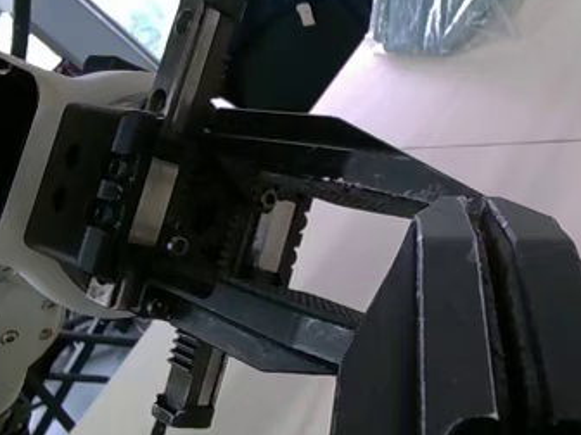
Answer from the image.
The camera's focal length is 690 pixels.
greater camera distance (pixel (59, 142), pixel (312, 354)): pixel (59, 142)
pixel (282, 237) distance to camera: 16.9 centimetres
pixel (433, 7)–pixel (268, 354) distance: 42.5 centimetres
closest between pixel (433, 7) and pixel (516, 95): pixel (516, 95)
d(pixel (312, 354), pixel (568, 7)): 37.4 centimetres
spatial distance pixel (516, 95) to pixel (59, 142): 31.3 centimetres
